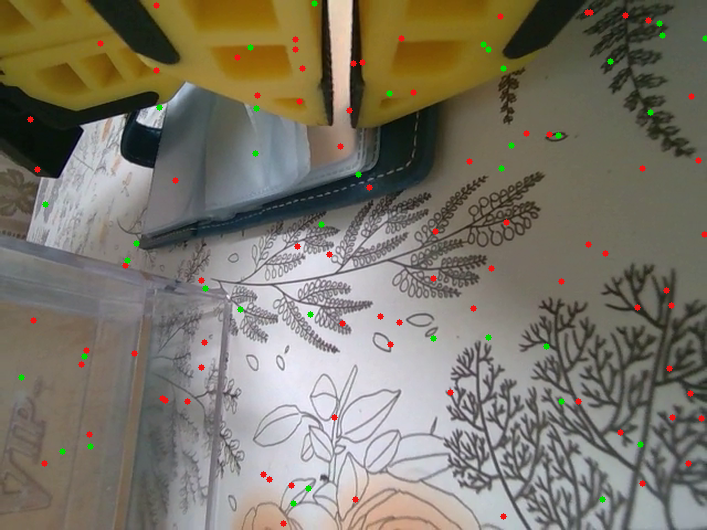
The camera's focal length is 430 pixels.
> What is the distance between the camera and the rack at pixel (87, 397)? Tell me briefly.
0.124 meters from the camera.
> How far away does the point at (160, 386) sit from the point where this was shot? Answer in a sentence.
It's roughly 0.161 meters from the lens.
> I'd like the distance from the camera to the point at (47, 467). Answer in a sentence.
The depth is 0.113 meters.
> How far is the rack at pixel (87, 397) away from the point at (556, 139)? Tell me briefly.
About 0.136 meters apart.
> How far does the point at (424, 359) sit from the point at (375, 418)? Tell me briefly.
approx 0.017 meters
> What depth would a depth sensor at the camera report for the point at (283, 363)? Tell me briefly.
0.110 meters.
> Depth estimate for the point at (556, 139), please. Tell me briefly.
About 0.070 meters from the camera.
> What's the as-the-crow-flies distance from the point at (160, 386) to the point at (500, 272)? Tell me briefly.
Roughly 0.139 meters in a straight line.
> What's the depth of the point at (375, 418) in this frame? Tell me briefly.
0.085 meters, roughly.
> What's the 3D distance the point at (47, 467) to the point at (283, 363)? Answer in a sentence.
That's roughly 0.069 meters.
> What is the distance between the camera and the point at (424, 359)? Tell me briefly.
About 0.080 meters.
